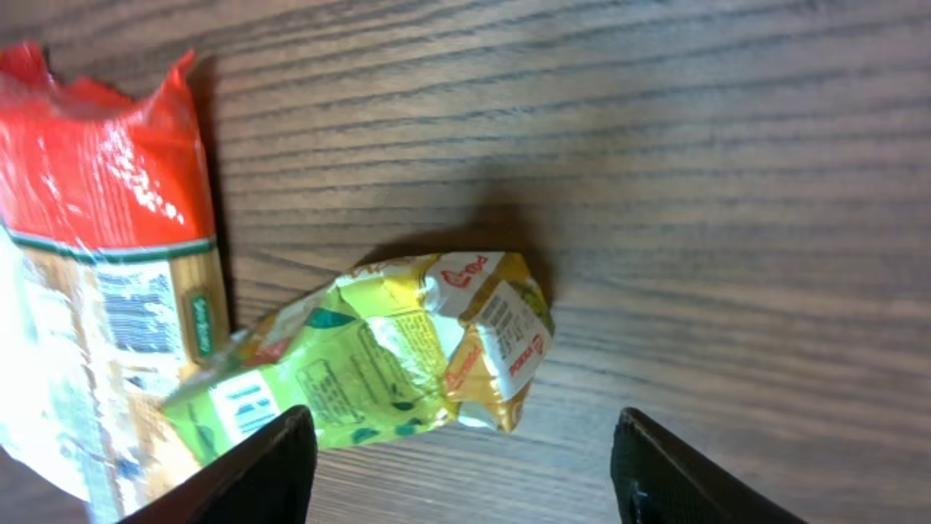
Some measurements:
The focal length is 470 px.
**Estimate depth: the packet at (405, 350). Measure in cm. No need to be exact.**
13 centimeters.

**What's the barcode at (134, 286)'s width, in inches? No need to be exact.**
1 inch.

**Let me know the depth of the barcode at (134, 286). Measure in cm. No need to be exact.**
17 centimeters.

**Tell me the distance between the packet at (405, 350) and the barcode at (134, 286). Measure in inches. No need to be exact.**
5 inches.

